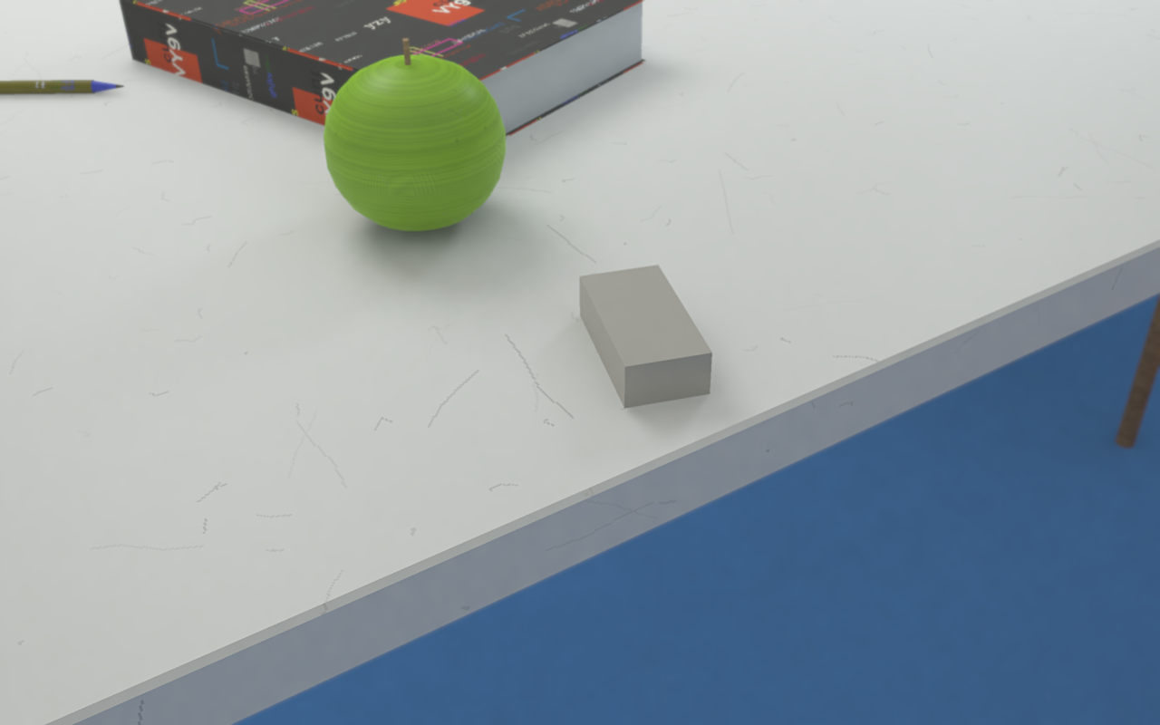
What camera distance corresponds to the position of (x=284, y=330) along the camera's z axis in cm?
46.4

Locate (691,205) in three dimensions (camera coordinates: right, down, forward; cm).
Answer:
(4.9, -6.9, 54.1)

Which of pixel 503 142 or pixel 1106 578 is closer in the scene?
pixel 503 142

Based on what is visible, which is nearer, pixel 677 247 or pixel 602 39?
pixel 677 247

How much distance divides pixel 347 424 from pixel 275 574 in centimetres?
7.1

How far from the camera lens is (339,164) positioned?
49.3cm

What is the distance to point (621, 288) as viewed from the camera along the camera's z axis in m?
0.452

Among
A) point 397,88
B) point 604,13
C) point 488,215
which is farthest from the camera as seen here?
point 604,13

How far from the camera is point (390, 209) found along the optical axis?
494mm

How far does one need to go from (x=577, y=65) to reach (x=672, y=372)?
0.265 metres

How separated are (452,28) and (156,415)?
286mm

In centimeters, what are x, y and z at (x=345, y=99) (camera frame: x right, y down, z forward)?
(-9.3, -10.5, 49.1)

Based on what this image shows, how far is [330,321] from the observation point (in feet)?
1.538

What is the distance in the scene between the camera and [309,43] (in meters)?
0.608

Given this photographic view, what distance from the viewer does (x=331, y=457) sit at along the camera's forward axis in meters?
0.402

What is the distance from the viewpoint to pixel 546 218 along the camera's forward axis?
53.3cm

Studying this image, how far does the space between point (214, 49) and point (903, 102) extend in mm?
355
